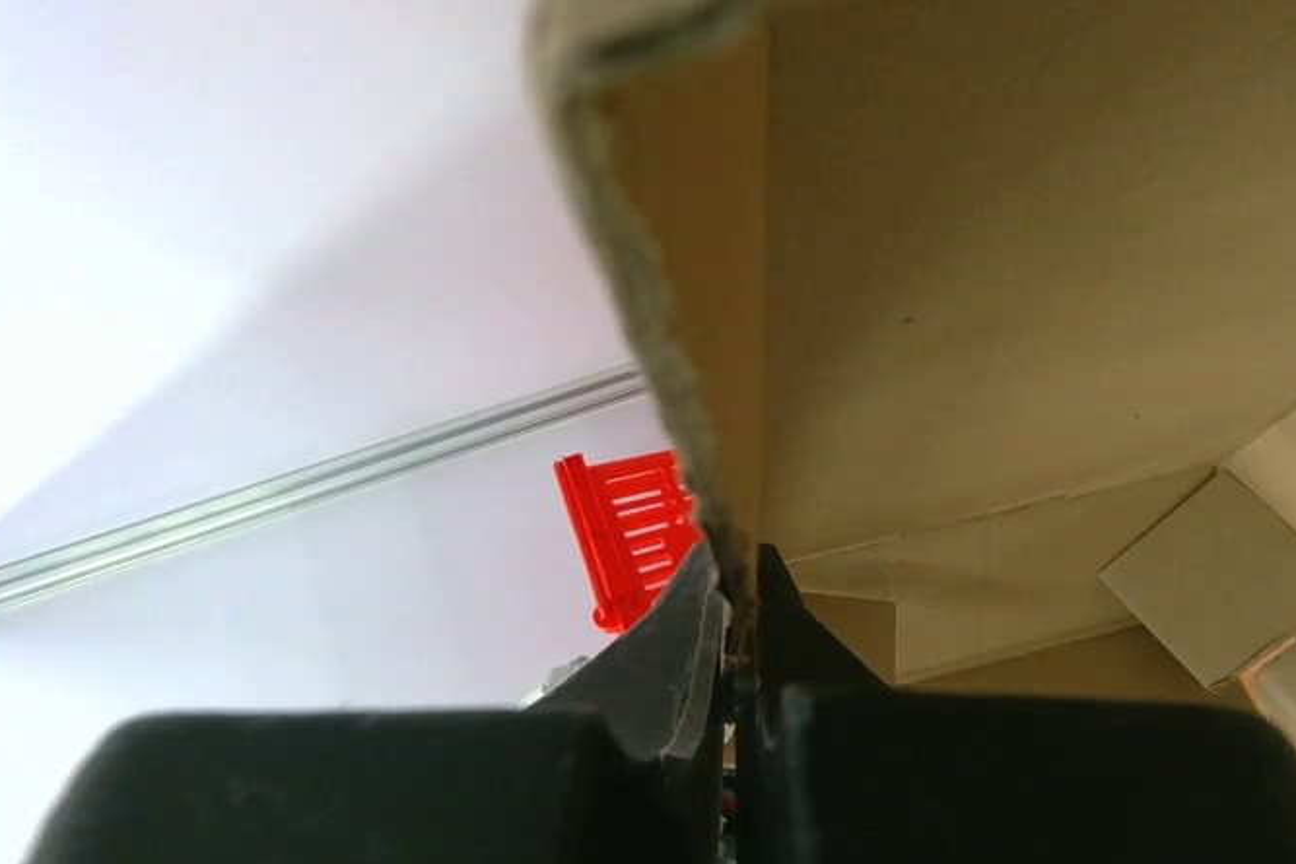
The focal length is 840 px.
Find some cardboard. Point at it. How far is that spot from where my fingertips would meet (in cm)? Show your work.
Where the fingertips would meet: at (696, 562), depth: about 14.9 cm
Cardboard: at (1221, 577), depth: about 29.5 cm
Forward = object depth - fingertip depth = 29.5 - 14.9 = 14.6 cm
Right of the fingertips: about 18.1 cm
Down from the fingertips: about 2.4 cm
Total distance = sqrt(forward^2 + right^2 + down^2) = sqrt(14.6^2 + 18.1^2 + 2.4^2) = 23.4 cm
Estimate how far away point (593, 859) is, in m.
0.041
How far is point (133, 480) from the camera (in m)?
0.795
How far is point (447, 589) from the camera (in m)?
0.880
